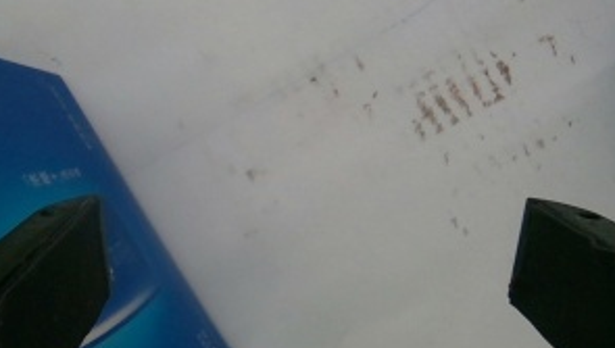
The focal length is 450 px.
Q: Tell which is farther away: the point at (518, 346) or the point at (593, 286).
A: point at (518, 346)
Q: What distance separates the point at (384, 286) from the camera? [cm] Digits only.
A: 32.4
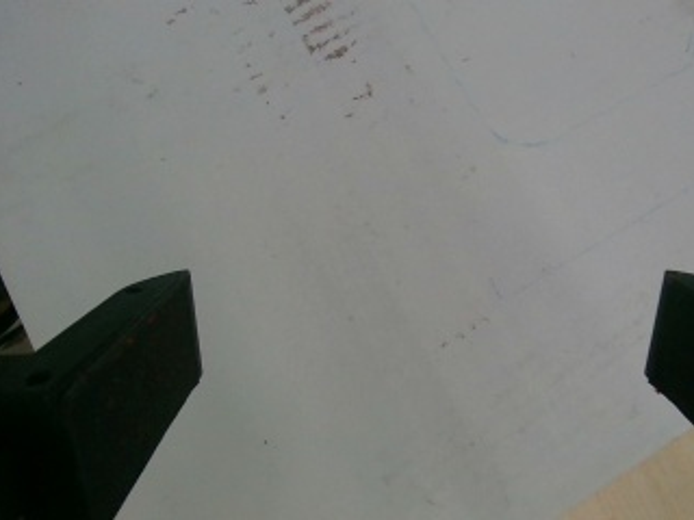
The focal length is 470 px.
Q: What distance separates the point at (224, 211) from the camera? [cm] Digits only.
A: 29.0
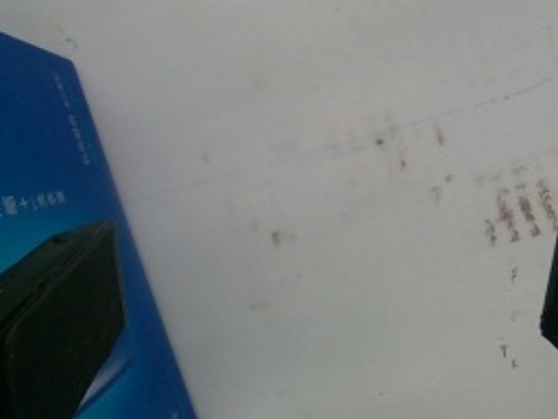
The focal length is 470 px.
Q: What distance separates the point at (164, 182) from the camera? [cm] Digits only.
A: 26.5
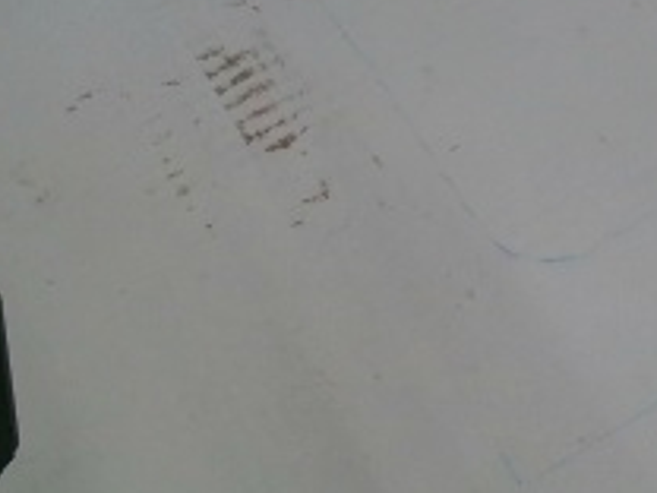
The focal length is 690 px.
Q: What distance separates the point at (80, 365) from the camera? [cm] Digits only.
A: 29.2
